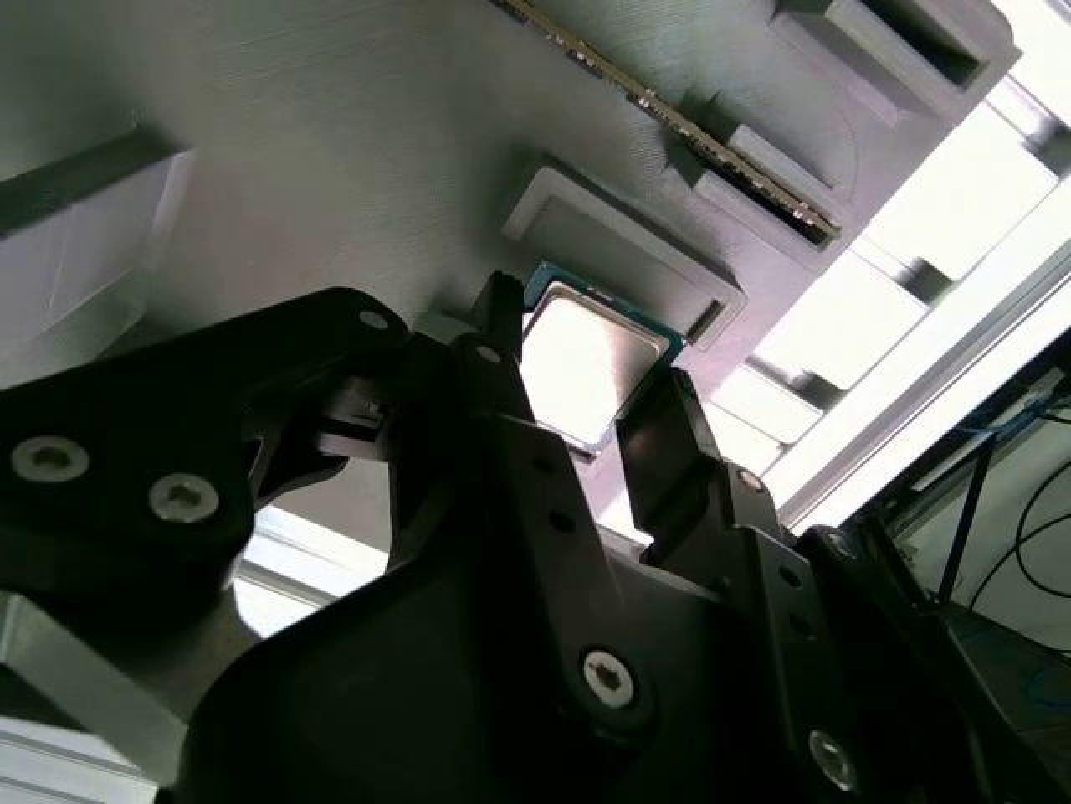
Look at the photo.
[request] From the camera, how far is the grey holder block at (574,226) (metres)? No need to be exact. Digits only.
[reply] 0.15
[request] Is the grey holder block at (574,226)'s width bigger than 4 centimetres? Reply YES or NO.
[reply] NO
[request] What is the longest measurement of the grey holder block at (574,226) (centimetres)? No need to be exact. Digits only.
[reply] 6
